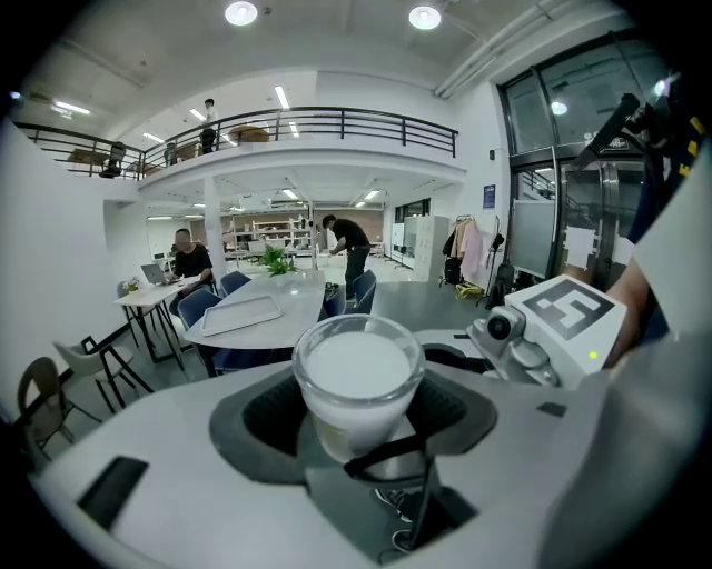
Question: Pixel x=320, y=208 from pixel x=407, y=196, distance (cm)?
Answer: The segment joining pixel x=320, y=208 and pixel x=407, y=196 has a length of 324 cm.

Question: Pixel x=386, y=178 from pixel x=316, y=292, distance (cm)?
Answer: The segment joining pixel x=386, y=178 and pixel x=316, y=292 has a length of 452 cm.

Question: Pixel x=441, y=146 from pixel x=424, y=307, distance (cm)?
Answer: The segment joining pixel x=441, y=146 and pixel x=424, y=307 has a length of 367 cm.

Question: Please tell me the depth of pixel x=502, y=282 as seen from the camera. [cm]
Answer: Along the camera's viewing axis, pixel x=502, y=282 is 231 cm out.

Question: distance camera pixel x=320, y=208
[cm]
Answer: The depth of pixel x=320, y=208 is 605 cm.

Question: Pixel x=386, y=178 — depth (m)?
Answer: In this image, the depth of pixel x=386, y=178 is roughly 4.28 m.

